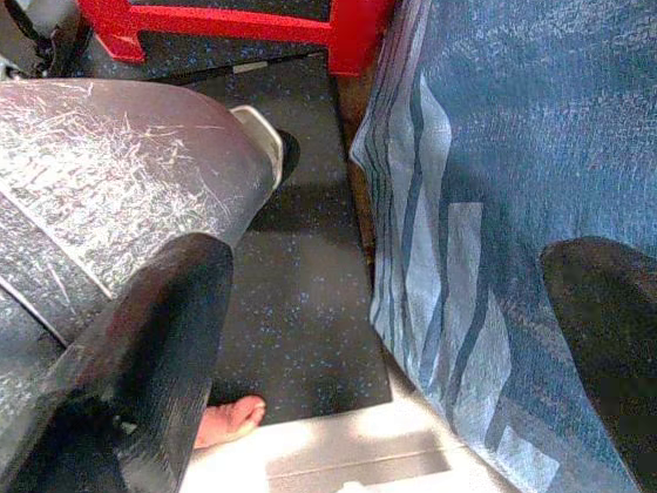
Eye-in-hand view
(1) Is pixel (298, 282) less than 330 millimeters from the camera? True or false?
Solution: False.
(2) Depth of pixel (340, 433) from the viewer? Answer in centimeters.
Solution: 63.2
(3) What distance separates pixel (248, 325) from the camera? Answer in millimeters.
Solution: 630
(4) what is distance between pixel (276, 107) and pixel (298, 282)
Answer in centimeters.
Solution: 22.3
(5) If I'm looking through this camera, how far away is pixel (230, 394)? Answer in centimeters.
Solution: 64.1
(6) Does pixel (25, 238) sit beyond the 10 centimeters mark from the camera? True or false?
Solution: False.
